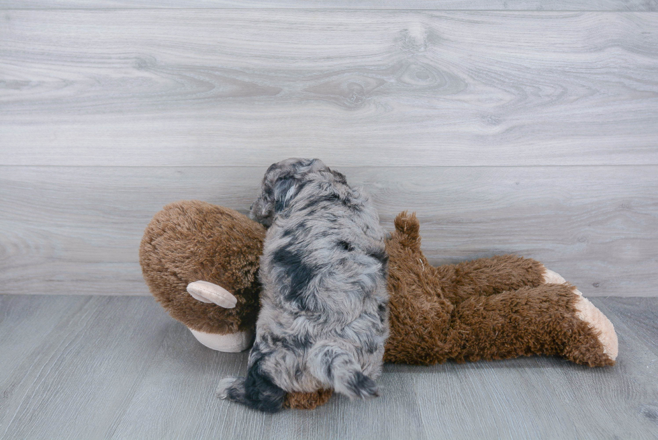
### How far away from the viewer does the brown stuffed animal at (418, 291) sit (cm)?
66 centimeters

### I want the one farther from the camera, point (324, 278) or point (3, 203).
point (3, 203)

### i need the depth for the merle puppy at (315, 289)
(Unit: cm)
57 centimeters

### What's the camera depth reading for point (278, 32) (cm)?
71 centimeters

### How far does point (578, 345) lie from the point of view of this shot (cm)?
65 centimeters

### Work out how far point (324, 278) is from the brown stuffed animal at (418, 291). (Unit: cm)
15 centimeters

